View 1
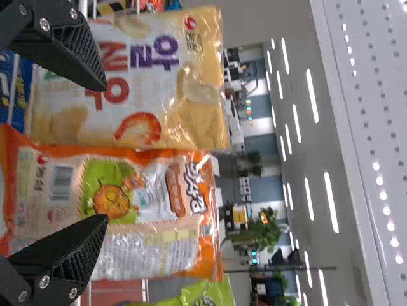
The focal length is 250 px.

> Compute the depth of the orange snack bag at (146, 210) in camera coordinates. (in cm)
24.4
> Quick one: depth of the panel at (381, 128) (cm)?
28.0
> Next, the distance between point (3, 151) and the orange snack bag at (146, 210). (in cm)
14.5
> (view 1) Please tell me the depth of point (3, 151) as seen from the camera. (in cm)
23.3
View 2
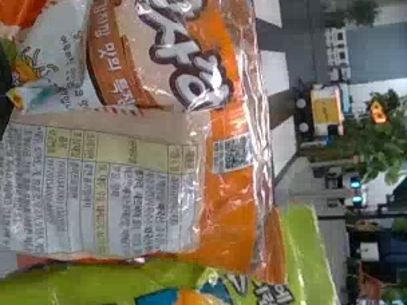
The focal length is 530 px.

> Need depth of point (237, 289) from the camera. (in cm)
22.2
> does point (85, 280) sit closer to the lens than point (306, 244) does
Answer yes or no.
Yes.
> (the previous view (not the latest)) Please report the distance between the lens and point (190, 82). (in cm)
27.5
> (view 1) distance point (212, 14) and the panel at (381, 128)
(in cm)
24.1
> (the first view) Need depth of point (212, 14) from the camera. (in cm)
30.8
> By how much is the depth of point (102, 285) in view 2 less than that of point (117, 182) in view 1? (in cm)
3.6
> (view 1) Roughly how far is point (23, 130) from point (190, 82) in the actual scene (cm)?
22.6
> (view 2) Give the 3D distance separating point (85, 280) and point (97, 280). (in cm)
0.5
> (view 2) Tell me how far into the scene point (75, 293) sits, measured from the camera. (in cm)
20.7
